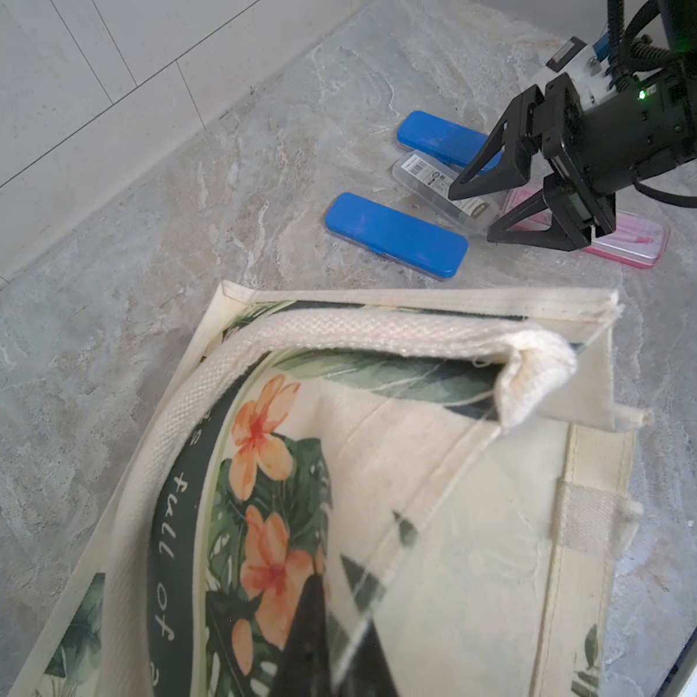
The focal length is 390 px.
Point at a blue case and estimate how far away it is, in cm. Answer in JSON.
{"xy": [390, 233], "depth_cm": 43.1}
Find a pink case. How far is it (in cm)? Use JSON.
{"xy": [634, 245], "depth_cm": 40.1}
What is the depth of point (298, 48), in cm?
58.4
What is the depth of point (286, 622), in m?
0.10
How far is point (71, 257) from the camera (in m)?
0.48
